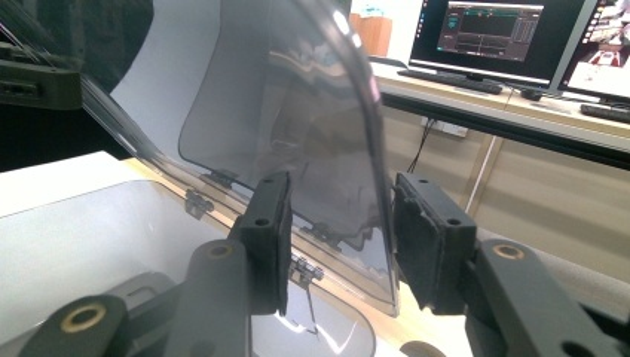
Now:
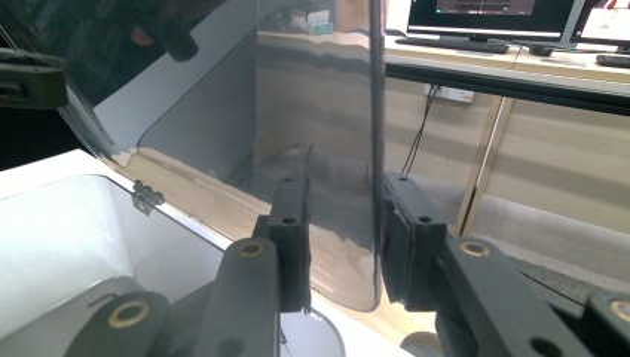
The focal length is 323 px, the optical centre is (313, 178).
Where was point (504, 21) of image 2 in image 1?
[499, 64]
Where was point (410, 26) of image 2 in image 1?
[412, 59]
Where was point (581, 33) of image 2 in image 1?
[568, 83]
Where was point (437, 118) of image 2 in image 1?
[432, 148]
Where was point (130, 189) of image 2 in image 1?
[183, 196]
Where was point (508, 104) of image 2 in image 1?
[499, 142]
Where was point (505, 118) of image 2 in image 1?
[495, 154]
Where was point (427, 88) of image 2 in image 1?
[424, 120]
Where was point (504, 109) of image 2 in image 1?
[494, 146]
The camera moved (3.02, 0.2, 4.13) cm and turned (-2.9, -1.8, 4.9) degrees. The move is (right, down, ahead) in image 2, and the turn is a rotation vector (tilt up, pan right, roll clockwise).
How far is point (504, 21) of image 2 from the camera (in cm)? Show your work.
Same point in image 1: (499, 64)
Lens distortion: small
Corrected for the turn = (499, 64) rotated by (2.9, 1.8, -4.9) degrees = (505, 26)
Disparity in y = 26 - 21 = 5 px, too small to triangulate
Depth ≈ 127.7 cm
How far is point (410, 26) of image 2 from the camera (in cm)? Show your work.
Same point in image 1: (412, 59)
Lens distortion: small
Corrected for the turn = (412, 59) rotated by (2.9, 1.8, -4.9) degrees = (414, 30)
Disparity in x = 414 - 410 = 4 px, too small to triangulate
Depth ≈ 149.9 cm
